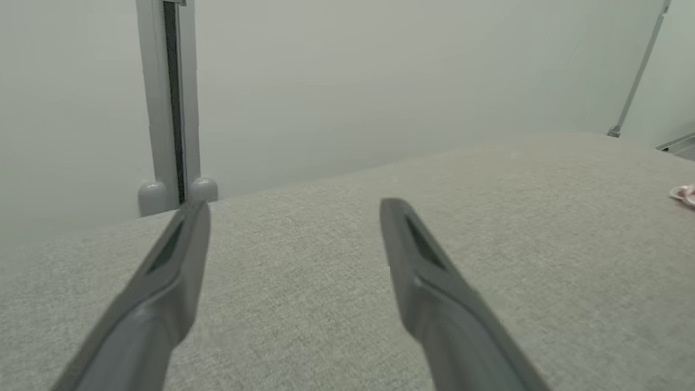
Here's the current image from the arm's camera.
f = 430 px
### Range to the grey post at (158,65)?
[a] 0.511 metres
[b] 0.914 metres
a

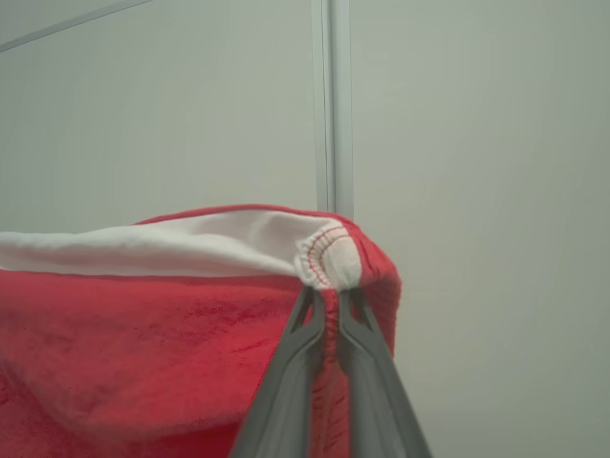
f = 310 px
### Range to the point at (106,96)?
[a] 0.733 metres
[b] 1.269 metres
a

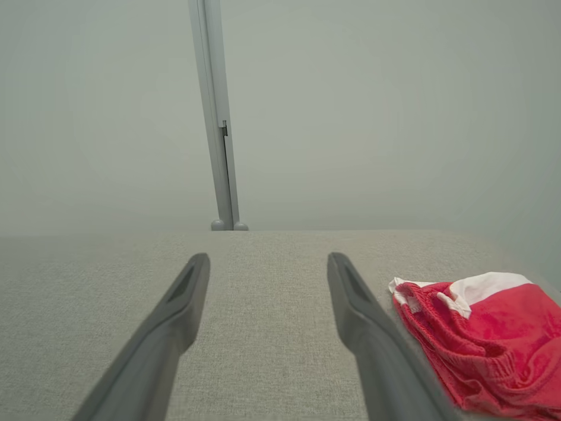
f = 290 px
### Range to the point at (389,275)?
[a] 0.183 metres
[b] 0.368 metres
b

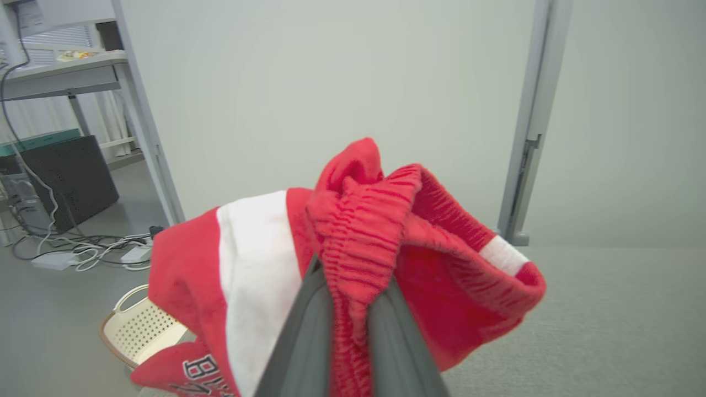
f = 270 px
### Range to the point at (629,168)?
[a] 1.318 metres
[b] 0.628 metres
b

